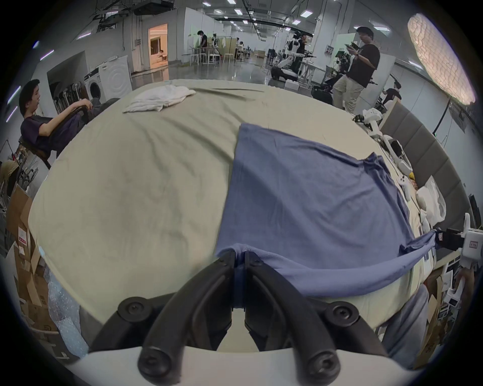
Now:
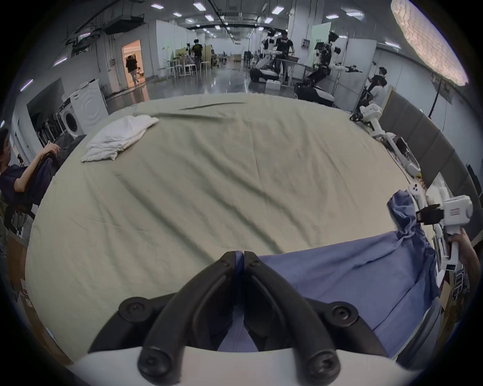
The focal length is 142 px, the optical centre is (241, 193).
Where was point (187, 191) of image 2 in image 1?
[222, 131]
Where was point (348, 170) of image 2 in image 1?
[337, 145]
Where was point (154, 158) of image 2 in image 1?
[196, 113]
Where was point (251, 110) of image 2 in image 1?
[268, 97]
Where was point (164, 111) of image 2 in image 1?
[198, 87]
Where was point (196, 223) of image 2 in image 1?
[227, 145]
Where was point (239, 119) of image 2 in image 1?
[259, 101]
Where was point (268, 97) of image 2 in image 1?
[284, 91]
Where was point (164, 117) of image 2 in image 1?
[199, 91]
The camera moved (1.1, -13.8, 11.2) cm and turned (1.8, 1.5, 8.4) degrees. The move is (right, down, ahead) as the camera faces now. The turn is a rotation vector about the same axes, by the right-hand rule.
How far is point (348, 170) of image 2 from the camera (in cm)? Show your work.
Same point in image 1: (337, 145)
Lens distortion: too large to triangulate
Estimated depth ≈ 30.9 cm
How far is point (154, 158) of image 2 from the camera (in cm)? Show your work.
Same point in image 1: (196, 113)
Lens distortion: too large to triangulate
Estimated depth ≈ 28.6 cm
